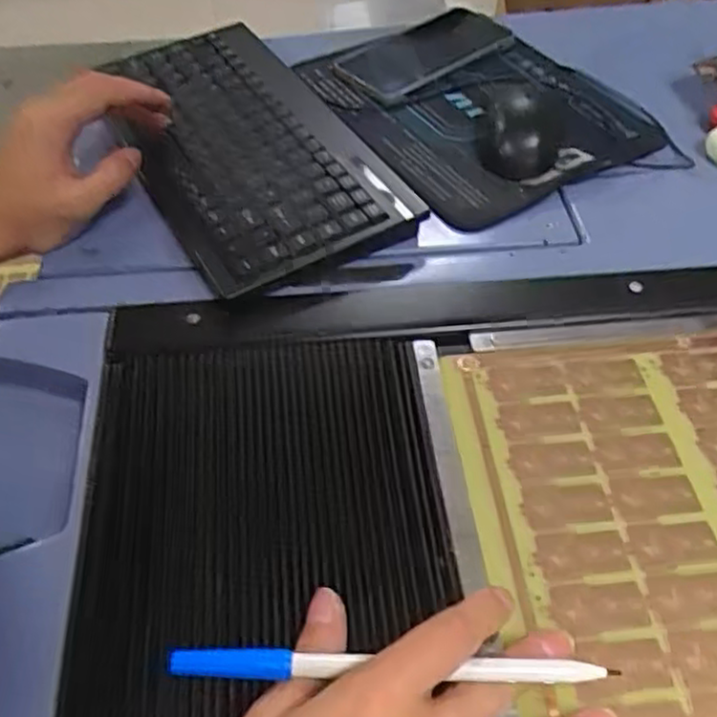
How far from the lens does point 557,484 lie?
368mm

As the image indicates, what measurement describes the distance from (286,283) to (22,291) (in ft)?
0.54

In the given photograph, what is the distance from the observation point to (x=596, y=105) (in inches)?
22.86

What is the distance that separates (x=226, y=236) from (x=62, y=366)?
0.12 metres

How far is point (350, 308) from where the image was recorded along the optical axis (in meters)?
0.45

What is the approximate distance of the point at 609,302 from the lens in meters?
0.45

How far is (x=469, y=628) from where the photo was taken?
283mm

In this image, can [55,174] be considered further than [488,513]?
Yes

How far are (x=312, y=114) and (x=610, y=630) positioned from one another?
388mm

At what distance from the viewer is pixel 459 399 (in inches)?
15.90

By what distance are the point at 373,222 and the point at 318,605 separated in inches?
9.78

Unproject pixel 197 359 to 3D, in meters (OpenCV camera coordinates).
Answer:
(-0.093, 0.001, 0.411)

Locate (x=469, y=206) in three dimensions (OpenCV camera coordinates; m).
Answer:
(0.079, -0.108, 0.508)

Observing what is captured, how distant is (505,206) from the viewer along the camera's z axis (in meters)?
0.50

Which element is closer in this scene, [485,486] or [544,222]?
[485,486]

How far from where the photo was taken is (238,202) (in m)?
0.47

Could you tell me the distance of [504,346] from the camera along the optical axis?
1.409 ft

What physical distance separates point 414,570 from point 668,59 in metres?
0.61

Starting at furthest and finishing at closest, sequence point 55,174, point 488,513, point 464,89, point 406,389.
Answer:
point 464,89, point 55,174, point 406,389, point 488,513

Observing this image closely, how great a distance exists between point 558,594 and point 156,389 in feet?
0.79

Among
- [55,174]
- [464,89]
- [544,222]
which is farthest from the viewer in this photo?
[464,89]

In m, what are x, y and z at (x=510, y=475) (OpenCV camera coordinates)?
(0.080, 0.061, 0.374)

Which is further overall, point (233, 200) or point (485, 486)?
point (233, 200)
